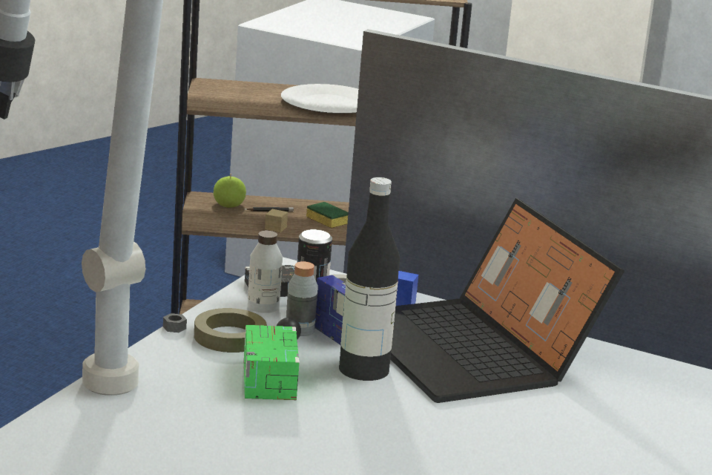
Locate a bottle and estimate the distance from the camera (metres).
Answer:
(265, 274), 2.576 metres

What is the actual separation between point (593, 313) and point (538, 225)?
0.743 ft

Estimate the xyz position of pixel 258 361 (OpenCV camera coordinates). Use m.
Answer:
(-0.138, 0.175, 2.296)

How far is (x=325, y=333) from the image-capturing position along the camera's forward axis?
2536 mm

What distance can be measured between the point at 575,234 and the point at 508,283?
354 mm

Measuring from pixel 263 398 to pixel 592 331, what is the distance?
2.793ft

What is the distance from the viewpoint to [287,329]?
94.60 inches

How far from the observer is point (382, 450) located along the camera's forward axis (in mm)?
2205

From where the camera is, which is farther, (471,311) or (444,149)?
(444,149)

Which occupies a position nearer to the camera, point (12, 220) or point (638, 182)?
point (638, 182)

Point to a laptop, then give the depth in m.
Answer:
[507, 315], 2.574 m

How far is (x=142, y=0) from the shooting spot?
2.057 metres

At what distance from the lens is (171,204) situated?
5.598 metres

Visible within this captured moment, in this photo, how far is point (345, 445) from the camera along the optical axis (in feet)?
7.251

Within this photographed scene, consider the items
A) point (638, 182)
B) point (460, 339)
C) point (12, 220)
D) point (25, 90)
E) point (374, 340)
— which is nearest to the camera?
point (374, 340)

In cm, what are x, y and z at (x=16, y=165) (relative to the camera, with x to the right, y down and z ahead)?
(-122.4, -25.8, 584.1)

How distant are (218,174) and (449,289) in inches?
116.84

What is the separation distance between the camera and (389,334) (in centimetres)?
239.3

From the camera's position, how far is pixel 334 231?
3826 millimetres
